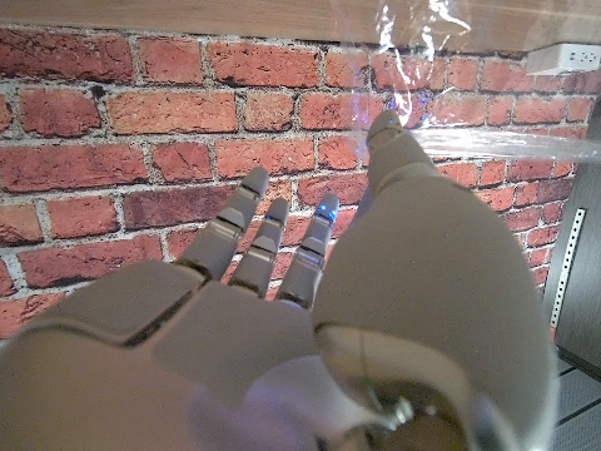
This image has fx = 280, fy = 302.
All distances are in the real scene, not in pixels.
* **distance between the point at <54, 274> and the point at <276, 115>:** 431 millimetres
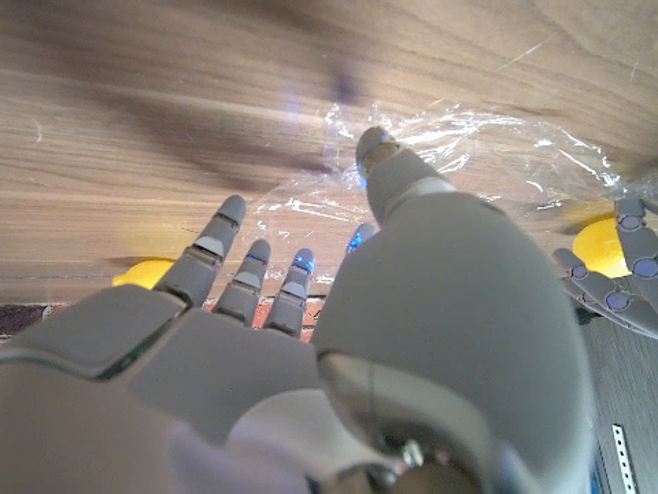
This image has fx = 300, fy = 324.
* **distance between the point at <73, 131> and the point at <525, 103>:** 221 millimetres
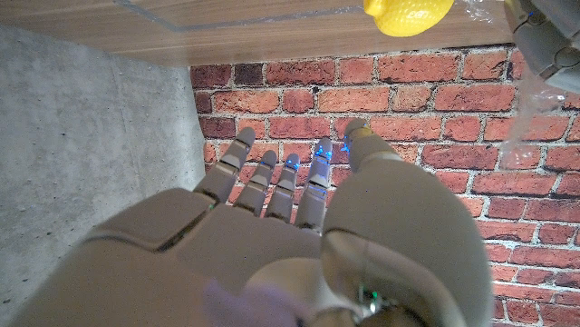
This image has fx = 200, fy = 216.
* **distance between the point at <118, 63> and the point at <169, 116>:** 178 millimetres
